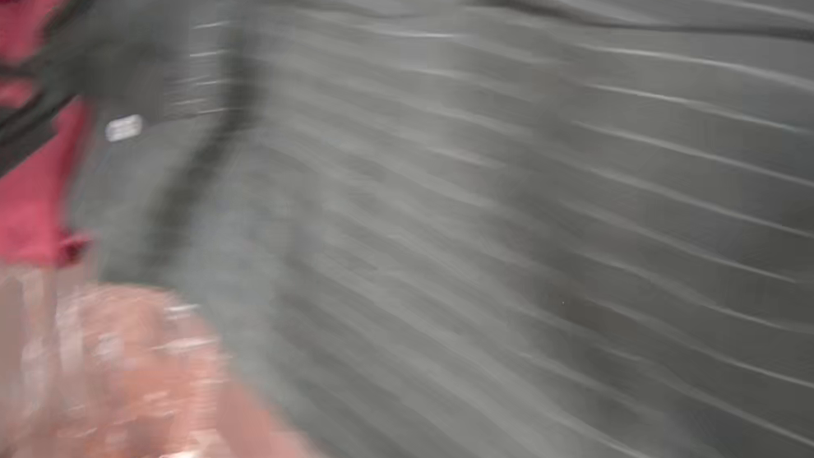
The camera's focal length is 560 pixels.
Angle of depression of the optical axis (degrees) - 56 degrees
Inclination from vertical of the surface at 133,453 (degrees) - 90 degrees
